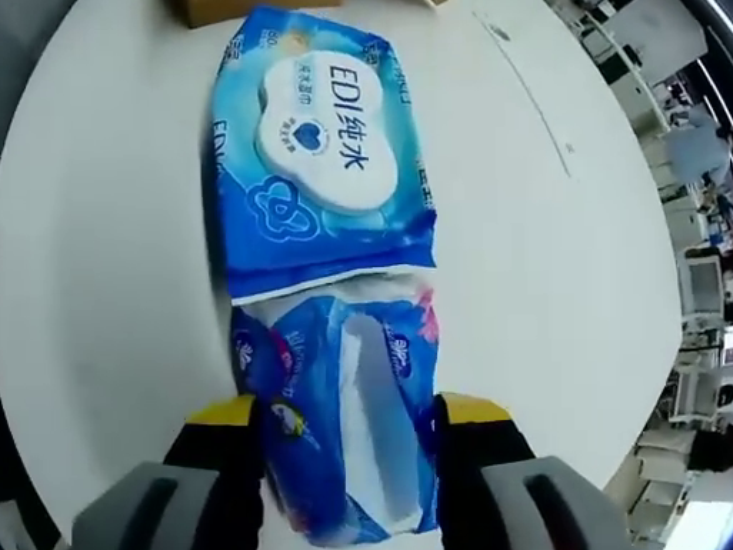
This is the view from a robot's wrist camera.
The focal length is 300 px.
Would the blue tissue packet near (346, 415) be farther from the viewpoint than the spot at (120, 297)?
no

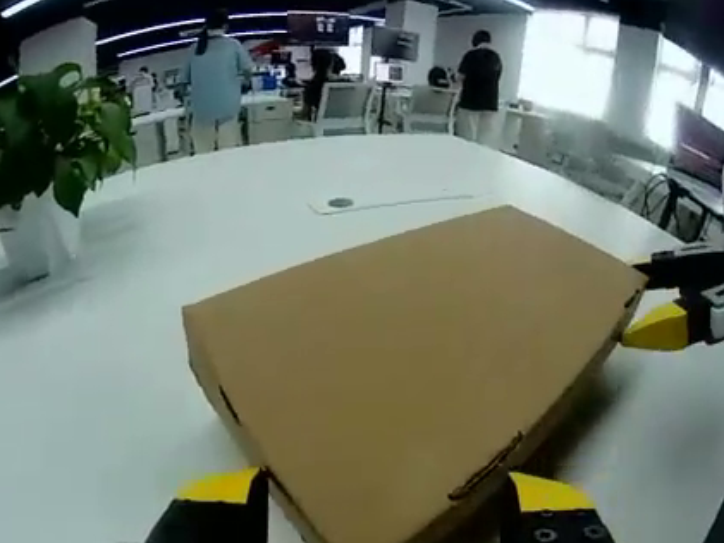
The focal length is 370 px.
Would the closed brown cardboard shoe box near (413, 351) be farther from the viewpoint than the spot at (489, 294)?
no

